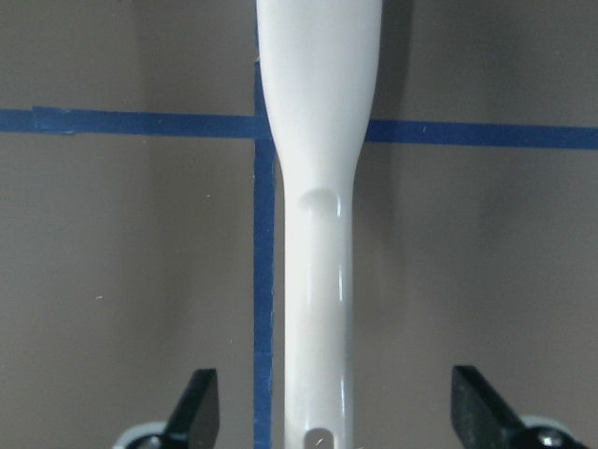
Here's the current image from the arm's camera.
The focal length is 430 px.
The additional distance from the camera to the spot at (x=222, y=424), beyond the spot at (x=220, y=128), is 54 mm.
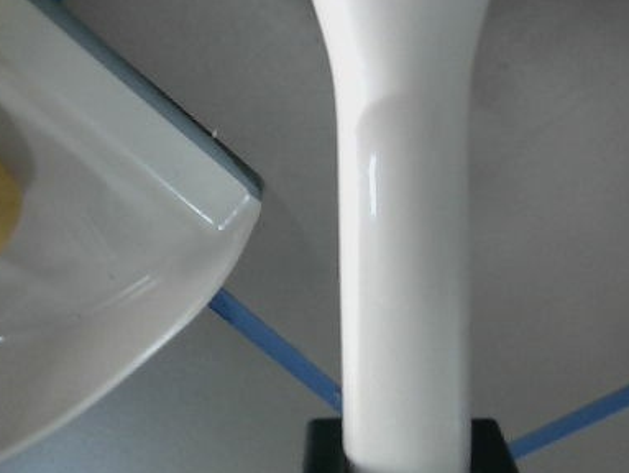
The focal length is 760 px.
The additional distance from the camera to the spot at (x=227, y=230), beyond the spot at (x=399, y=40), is 135 mm.
